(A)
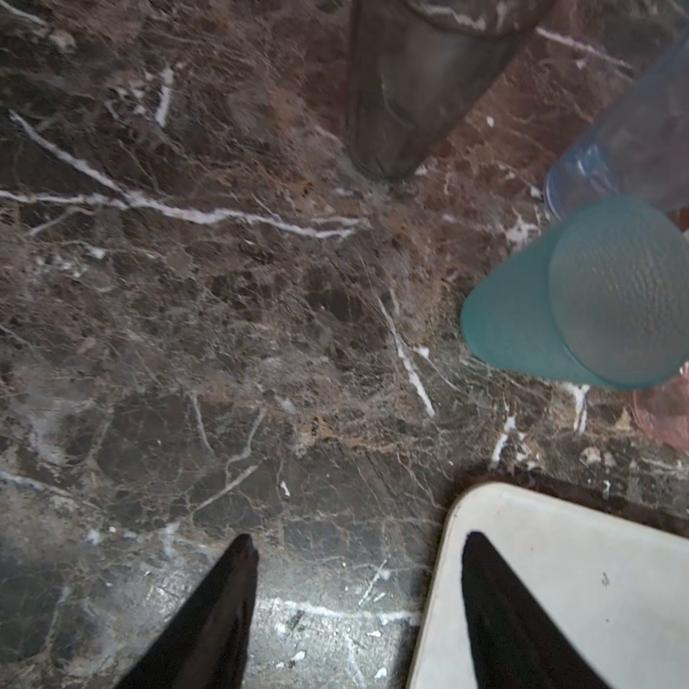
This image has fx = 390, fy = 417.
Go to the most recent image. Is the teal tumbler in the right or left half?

right

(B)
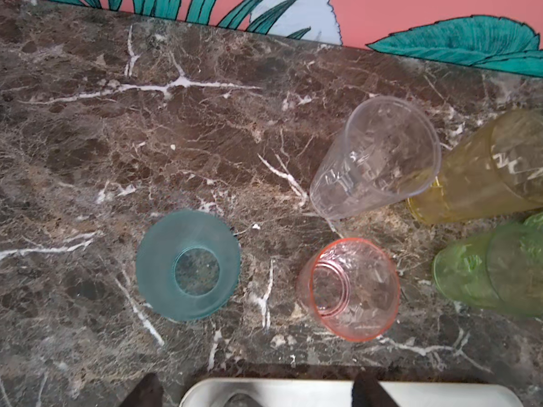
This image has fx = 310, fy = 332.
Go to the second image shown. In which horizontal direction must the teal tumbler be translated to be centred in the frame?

right

